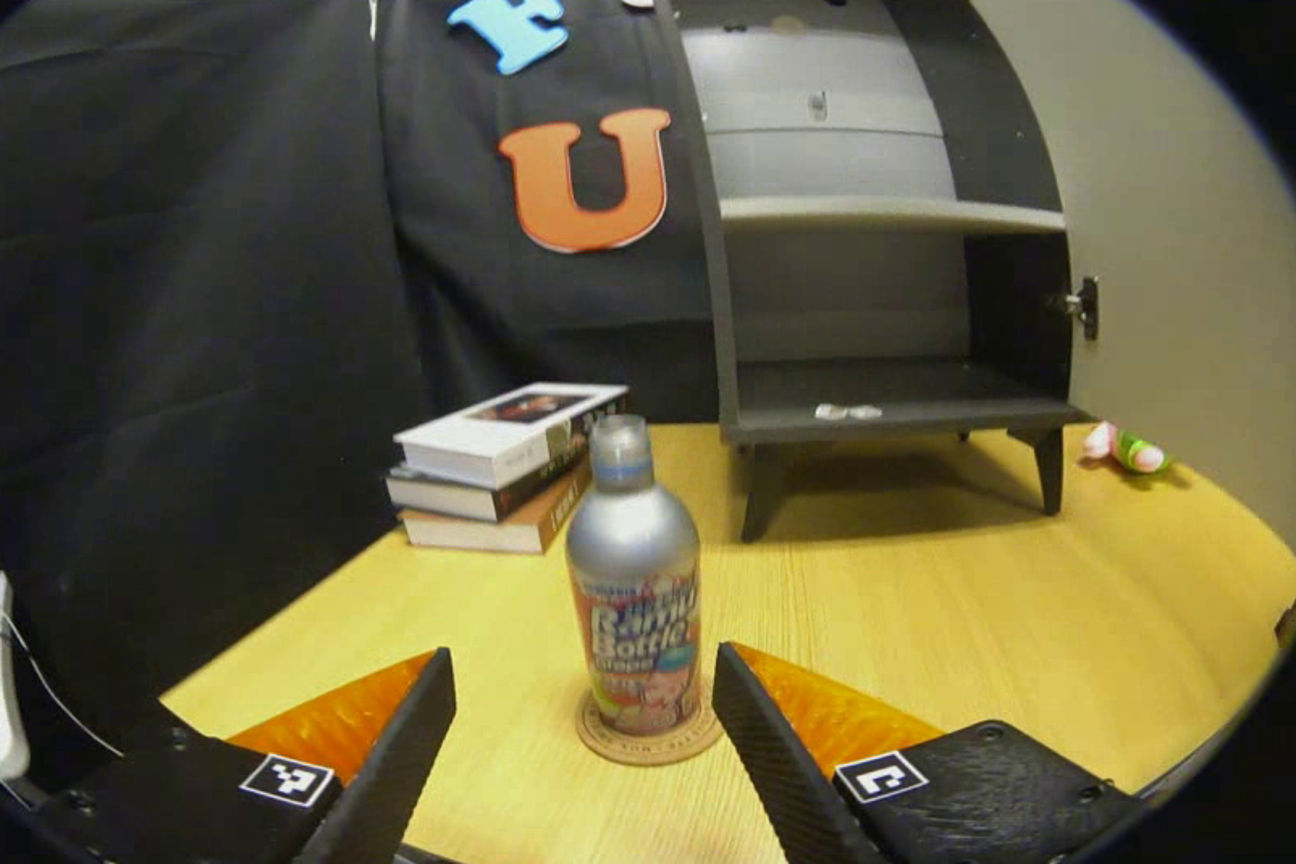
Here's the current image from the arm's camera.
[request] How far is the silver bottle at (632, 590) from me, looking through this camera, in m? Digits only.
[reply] 0.213
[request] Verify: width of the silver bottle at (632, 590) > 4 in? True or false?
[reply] False
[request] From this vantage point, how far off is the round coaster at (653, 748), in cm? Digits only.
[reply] 24.3
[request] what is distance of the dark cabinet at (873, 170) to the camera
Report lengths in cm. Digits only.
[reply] 52.9
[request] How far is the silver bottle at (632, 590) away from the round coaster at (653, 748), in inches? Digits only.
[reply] 5.2
